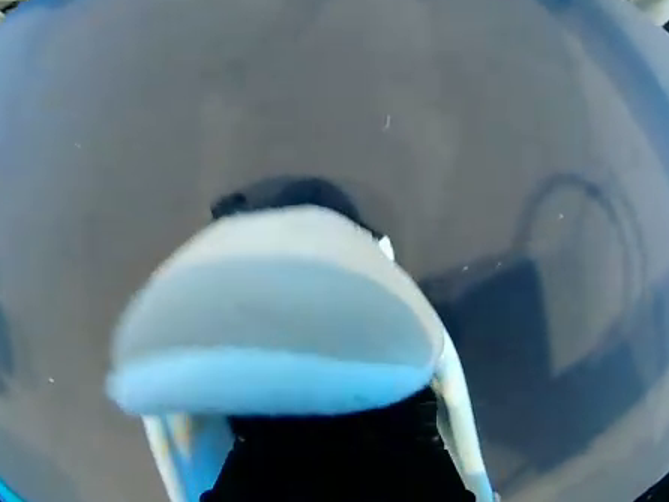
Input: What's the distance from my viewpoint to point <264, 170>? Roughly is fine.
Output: Point <264, 170> sits about 15 cm away.
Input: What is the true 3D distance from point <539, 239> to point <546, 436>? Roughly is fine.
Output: Looks like 14 cm.
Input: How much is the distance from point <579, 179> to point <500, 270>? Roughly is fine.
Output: Roughly 9 cm in a straight line.
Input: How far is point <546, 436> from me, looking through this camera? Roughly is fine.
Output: 15 cm.
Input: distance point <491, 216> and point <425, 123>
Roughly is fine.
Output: Best guess: 6 cm.
